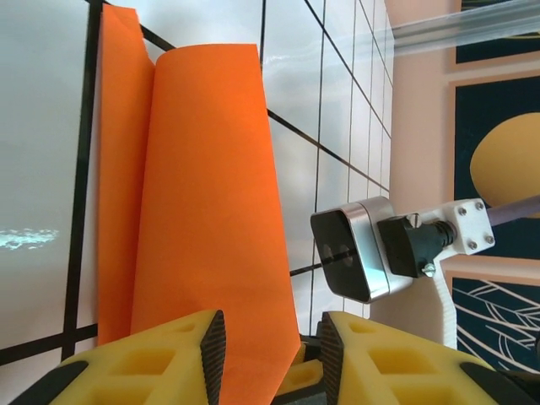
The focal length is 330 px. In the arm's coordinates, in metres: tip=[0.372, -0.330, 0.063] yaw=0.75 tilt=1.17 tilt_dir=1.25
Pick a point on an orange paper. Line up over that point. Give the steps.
Orange paper: at (213, 252)
Going straight down, the gripper lands at: (228, 318)
Error right in the image ≈ 0.001 m
Error up in the image ≈ 0.018 m
Image right, in the arm's axes = (cos(yaw), sin(yaw)) = (cos(0.75), sin(0.75)) = (0.732, 0.682)
Image up, in the arm's axes = (-sin(yaw), cos(yaw)) = (-0.682, 0.732)
Move = error right × image right + error up × image up = 0.001 × (0.732, 0.682) + 0.018 × (-0.682, 0.732) = (-0.012, 0.014) m
Target = tip + move = (0.372, -0.330) + (-0.012, 0.014) = (0.360, -0.316) m
Length of the move = √((-0.012)² + 0.014²) = 0.018 m
Lined up already (within 0.02 m)? 0.018 < 0.02, so yes
